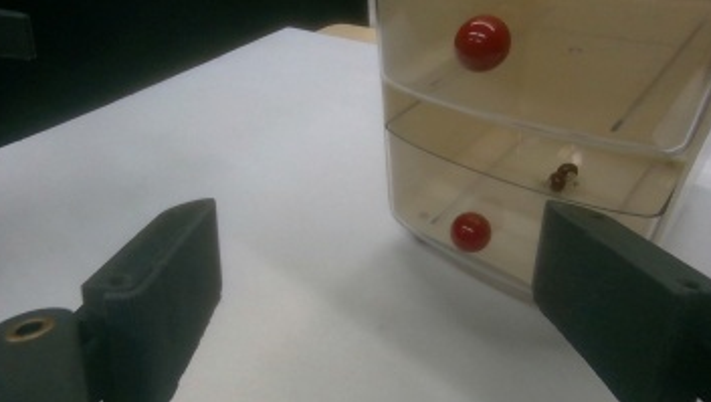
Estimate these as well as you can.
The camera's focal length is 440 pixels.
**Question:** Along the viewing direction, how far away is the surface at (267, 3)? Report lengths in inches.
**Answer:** About 25.5 in from the camera.

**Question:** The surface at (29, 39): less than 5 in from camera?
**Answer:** no

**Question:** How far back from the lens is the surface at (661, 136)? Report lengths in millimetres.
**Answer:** Roughly 142 mm from the viewpoint.

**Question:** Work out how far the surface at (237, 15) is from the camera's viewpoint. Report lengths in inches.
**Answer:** Roughly 24.2 in from the viewpoint.

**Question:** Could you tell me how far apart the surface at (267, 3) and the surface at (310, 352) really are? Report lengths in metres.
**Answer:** The distance is about 0.581 m.

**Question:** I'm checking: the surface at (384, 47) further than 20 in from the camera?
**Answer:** no

